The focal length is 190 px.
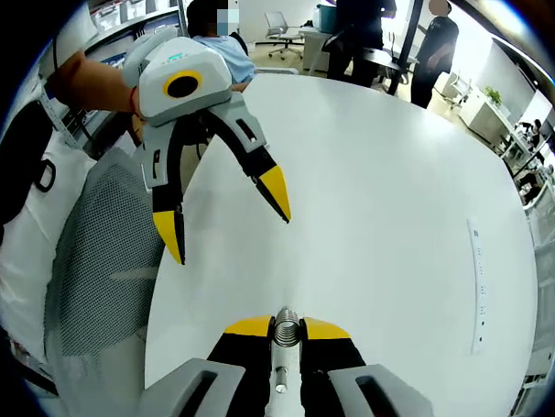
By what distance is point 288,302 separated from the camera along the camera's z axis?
220mm

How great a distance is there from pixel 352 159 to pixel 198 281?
323 millimetres

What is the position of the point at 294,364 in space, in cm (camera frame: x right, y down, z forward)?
(2.0, 18.9, 18.1)

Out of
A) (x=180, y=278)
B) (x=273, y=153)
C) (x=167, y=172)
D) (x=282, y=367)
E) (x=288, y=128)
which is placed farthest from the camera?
(x=288, y=128)

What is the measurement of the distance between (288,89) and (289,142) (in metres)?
0.23

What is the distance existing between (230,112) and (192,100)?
37 mm

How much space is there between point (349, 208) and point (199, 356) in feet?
0.99

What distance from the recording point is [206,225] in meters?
0.27

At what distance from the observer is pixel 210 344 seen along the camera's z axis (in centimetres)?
19.3

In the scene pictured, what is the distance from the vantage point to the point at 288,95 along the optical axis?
0.44 metres

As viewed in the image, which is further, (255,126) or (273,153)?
(273,153)

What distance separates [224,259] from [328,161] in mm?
235

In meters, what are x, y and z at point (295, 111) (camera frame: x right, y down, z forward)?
(0.039, -0.224, 0.405)

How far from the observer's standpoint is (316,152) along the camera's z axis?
0.34 meters

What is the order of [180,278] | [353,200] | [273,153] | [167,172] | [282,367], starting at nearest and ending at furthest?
[167,172], [282,367], [180,278], [353,200], [273,153]

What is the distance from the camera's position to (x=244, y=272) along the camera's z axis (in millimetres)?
240

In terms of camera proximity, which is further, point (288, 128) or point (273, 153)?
point (288, 128)

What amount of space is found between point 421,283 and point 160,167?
0.36 metres

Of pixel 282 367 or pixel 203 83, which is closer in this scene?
pixel 203 83

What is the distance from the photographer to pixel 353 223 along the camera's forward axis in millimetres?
271

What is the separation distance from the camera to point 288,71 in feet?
2.84

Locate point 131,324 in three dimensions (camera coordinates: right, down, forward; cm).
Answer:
(-23.0, 17.3, 19.6)

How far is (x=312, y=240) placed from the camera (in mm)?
260
